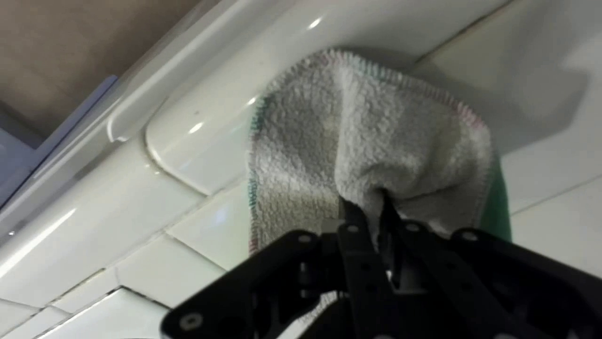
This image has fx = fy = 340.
Is the surface at [115, 52] at less than 82 inches from the camera? (yes/no) yes
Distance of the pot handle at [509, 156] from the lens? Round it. There isn't a pot handle in this view.
